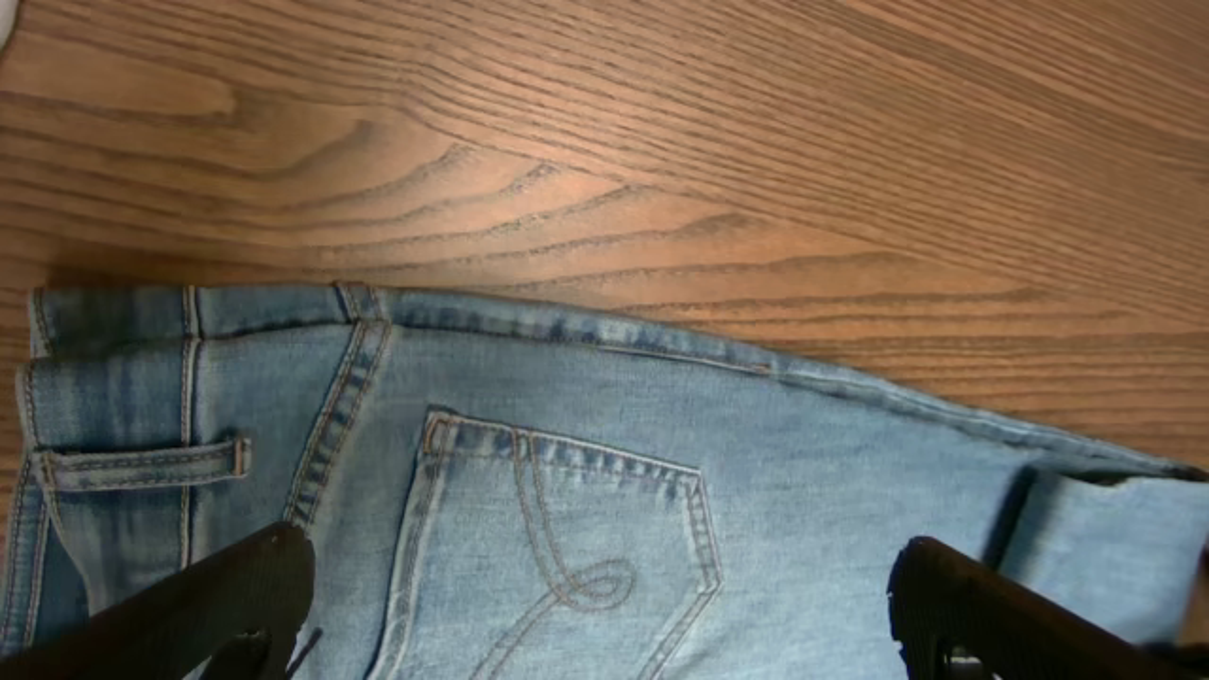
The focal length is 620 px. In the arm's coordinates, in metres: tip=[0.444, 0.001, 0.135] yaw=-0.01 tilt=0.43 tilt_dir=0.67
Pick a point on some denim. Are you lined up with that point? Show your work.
Denim: pixel (601, 497)
Where the gripper would land: (474, 364)
Offset right in the picture: about 0.050 m
Offset up in the picture: about -0.059 m
Picture right, in the arm's axes = (cos(yaw), sin(yaw)) = (cos(-0.01), sin(-0.01)) = (1.000, -0.010)
Picture up, in the arm's axes = (-sin(yaw), cos(yaw)) = (0.010, 1.000)
Move = offset right * picture right + offset up * picture up = 0.050 * (1.000, -0.010) + (-0.059) * (0.010, 1.000) = (0.049, -0.059) m
Goal = tip + move = (0.444, 0.001) + (0.049, -0.059) = (0.493, -0.058) m
Distance to move = sqrt(0.049^2 + (-0.059)^2) = 0.077 m
Lined up (within 0.02 m)? 0.077 >= 0.02, so no
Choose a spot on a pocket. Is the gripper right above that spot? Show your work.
Pocket: pixel (556, 578)
Where the gripper would land: (474, 364)
Offset right in the picture: about 0.030 m
Offset up in the picture: about -0.090 m
Picture right, in the arm's axes = (cos(yaw), sin(yaw)) = (cos(-0.01), sin(-0.01)) = (1.000, -0.010)
Picture up, in the arm's axes = (-sin(yaw), cos(yaw)) = (0.010, 1.000)
Move = offset right * picture right + offset up * picture up = 0.030 * (1.000, -0.010) + (-0.090) * (0.010, 1.000) = (0.029, -0.090) m
Goal = tip + move = (0.444, 0.001) + (0.029, -0.090) = (0.473, -0.089) m
Distance to move = sqrt(0.029^2 + (-0.090)^2) = 0.095 m
Lined up (within 0.02 m)? 0.095 >= 0.02, so no
